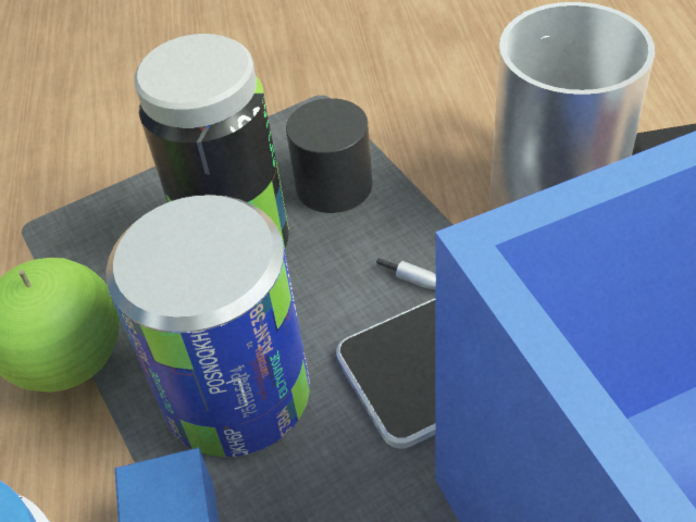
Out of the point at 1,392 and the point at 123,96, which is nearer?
the point at 1,392

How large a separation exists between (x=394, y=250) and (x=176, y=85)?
0.522 feet

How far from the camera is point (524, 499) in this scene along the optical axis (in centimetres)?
29.8

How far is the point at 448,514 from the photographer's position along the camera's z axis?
0.401 meters

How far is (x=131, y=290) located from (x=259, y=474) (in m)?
0.119

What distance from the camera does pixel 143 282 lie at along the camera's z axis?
0.359m

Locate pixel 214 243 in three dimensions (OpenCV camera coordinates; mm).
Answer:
(-55, -7, 370)

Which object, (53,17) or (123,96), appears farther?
(53,17)

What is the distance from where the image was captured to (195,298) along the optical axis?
1.152 feet

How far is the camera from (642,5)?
2.098ft

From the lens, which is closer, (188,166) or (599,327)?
(599,327)

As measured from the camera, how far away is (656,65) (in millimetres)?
595

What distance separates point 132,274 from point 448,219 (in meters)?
0.217

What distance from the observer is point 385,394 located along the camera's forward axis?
43.5 cm

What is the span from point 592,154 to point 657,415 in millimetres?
130

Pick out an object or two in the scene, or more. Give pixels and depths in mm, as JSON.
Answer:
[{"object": "mug", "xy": [561, 120], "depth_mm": 428}, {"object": "jar", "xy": [209, 123], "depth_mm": 413}, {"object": "cylinder", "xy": [330, 154], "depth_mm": 492}, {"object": "plug", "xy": [411, 273], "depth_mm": 482}]

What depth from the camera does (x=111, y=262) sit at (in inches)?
14.50

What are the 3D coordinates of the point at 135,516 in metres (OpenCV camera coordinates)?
(-0.089, 0.106, 0.372)
